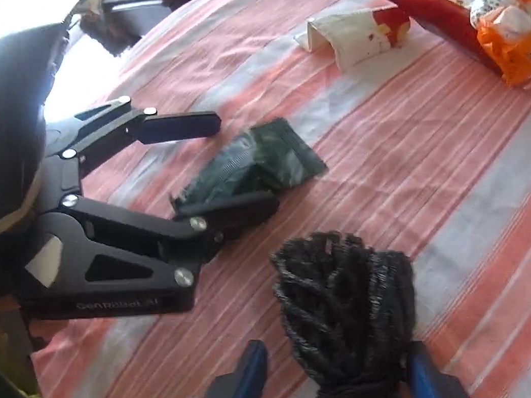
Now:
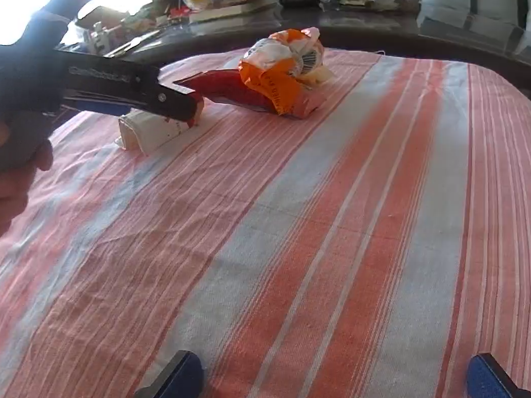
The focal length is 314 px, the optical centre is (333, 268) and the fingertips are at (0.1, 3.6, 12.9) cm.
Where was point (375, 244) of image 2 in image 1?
out of view
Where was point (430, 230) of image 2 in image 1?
out of view
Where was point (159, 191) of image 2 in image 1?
[367, 132]
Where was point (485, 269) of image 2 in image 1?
out of view
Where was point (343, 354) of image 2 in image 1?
[505, 370]
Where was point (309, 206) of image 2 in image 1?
[518, 215]
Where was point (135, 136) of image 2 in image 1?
[330, 47]
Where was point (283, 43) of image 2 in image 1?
[521, 4]
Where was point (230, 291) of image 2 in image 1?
[438, 285]
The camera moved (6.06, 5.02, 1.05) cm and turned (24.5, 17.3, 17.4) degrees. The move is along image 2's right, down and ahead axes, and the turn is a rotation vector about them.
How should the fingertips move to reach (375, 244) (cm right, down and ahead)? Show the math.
Match in image 1: out of view, so can't triangulate
Estimated depth ≈ 14.4 cm
Right of the camera = (x - centre x) * depth / focal length = (375 - 333) * 14.4 / 314 = 1.9 cm
Down from the camera = (y - centre y) * depth / focal length = (244 - 268) * 14.4 / 314 = -1.1 cm
Offset = (right, down, depth) - fingertips = (1.9, -1.1, 14.4) - (0.1, 3.6, 12.9) = (1.8, -4.7, 1.5) cm
Is that point where the fingertips would close? no
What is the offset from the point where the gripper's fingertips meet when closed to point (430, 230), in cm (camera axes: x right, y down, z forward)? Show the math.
Match in image 1: out of view, so can't triangulate
Estimated depth ≈ 14.9 cm
Right of the camera ≈ 4.8 cm
Down from the camera ≈ -1.9 cm
Offset = (right, down, depth) - fingertips = (4.8, -1.9, 14.9) - (0.1, 3.6, 12.9) = (4.7, -5.5, 2.0) cm
Is that point where the fingertips would close? no
